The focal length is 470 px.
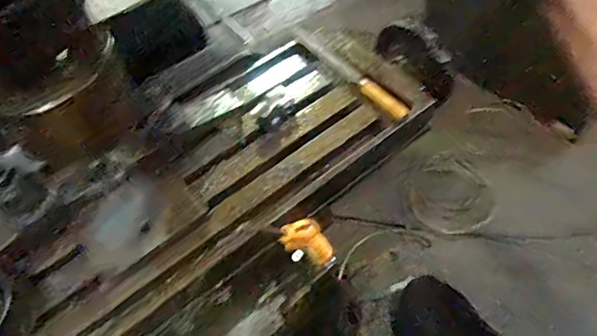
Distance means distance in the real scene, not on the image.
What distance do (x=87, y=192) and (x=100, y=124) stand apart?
0.078 metres

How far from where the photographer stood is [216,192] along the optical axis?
573 millimetres

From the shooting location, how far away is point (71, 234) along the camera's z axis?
20.32 inches

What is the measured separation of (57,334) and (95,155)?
0.193 meters

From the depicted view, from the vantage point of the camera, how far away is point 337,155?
610mm

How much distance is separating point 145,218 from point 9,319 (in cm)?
16.3

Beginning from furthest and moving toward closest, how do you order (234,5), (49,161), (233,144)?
(234,5)
(233,144)
(49,161)

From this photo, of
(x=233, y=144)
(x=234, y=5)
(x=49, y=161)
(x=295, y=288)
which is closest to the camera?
(x=49, y=161)

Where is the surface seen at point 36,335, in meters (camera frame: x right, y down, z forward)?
(-0.266, 0.170, 0.479)

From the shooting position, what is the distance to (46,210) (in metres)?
0.508

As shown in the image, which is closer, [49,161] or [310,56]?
[49,161]

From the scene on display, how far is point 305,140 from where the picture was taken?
2.027 feet

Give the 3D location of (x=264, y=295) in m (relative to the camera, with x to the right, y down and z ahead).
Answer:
(-0.046, 0.174, 0.641)

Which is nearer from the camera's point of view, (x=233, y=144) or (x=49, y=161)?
(x=49, y=161)

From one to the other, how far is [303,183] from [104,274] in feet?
0.835

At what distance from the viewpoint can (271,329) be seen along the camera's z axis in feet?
2.088

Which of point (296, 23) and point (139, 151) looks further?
point (296, 23)

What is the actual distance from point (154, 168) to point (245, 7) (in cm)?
163.2

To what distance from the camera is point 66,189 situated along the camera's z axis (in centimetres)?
52.1

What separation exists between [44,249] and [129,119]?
168 mm

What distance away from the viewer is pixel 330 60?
71.5 cm

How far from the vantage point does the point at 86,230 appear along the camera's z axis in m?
0.523

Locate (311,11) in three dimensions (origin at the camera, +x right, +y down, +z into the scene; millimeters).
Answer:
(58, -697, 2103)
